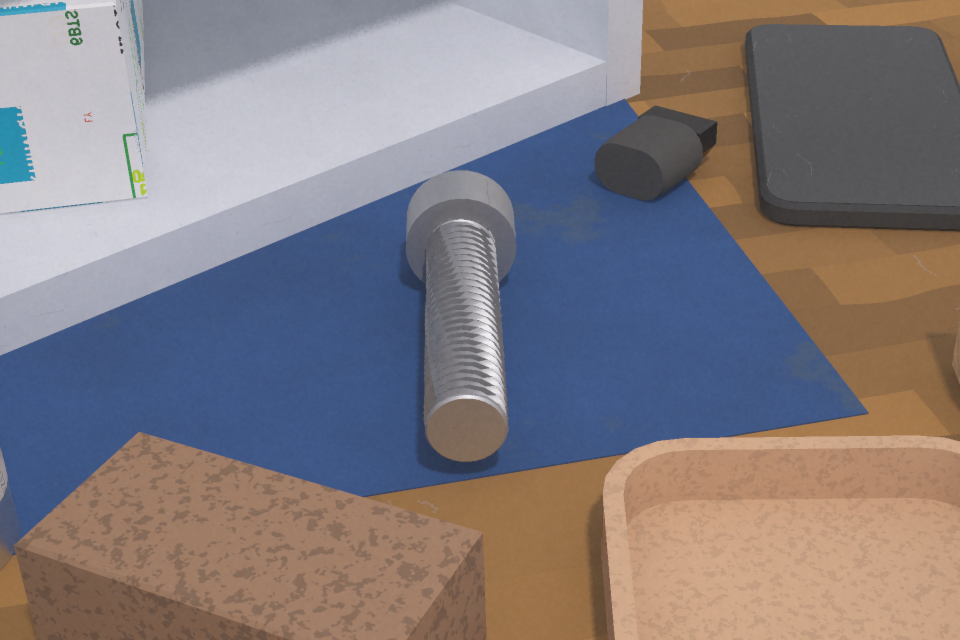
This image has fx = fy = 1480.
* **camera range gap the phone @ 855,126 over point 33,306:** 8.8 cm
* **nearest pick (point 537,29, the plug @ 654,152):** The plug @ 654,152
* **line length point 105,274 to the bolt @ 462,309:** 11.0 cm
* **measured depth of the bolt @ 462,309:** 36.9 cm
